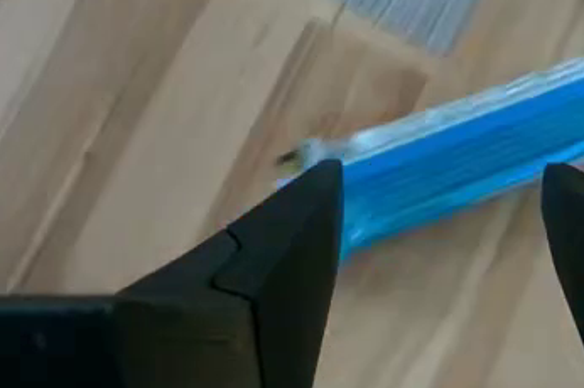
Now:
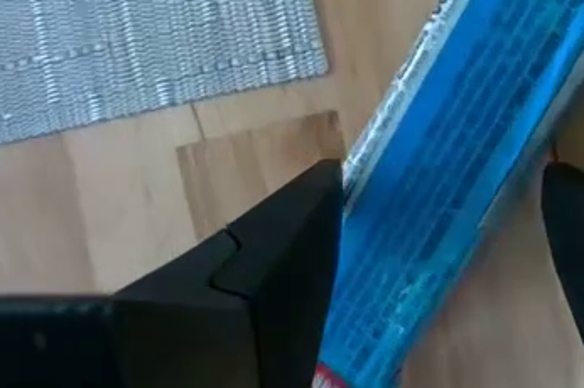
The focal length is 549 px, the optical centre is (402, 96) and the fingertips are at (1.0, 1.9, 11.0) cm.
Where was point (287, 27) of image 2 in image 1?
[440, 11]
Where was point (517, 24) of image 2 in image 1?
[559, 121]
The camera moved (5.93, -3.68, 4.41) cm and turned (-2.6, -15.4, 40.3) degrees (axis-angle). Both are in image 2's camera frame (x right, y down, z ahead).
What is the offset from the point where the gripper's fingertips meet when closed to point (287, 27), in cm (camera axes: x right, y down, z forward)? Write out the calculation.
Same point in image 1: (440, 11)
Lens distortion: small
Without the rotation = (440, 11) rotated by (2.6, 15.4, -40.3) degrees = (505, -73)
Disparity in x = 505 - 287 = 218 px
Pixels from centre = 505 - 402 = 103 px
Depth = (focal length · move right - pixels from centre · move ahead) / disparity = (549 · 5.93 - 103 · 4.41) / 218 = (3255.57 - 454.23) / 218 = 2801.34 / 218 = 12.9 cm
Right of the camera = (x - centre x) · depth / focal length = (287 - 402) · 12.9 / 549 = -2.7 cm
Down from the camera = (y - centre y) · depth / focal length = (27 - 96) · 12.9 / 549 = -1.6 cm
Offset = (right, down, depth) - fingertips = (-2.7, -1.6, 12.9) - (1.0, 1.9, 11.0) = (-3.7, -3.5, 1.9) cm
Would the fingertips close on that exact spot? no
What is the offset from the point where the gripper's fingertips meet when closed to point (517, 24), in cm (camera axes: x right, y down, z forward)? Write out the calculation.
Same point in image 1: (559, 121)
Lens distortion: small
Without the rotation = (559, 121) rotated by (2.6, 15.4, -40.3) degrees = (691, -76)
Disparity in x = 691 - 517 = 174 px
Pixels from centre = 691 - 402 = 289 px
Depth = (focal length · move right - pixels from centre · move ahead) / disparity = (549 · 5.93 - 289 · 4.41) / 174 = (3255.57 - 1274.49) / 174 = 1981.08 / 174 = 11.4 cm
Right of the camera = (x - centre x) · depth / focal length = (517 - 402) · 11.4 / 549 = 2.4 cm
Down from the camera = (y - centre y) · depth / focal length = (24 - 96) · 11.4 / 549 = -1.5 cm
Offset = (right, down, depth) - fingertips = (2.4, -1.5, 11.4) - (1.0, 1.9, 11.0) = (1.4, -3.4, 0.4) cm
Would the fingertips close on that exact spot? no
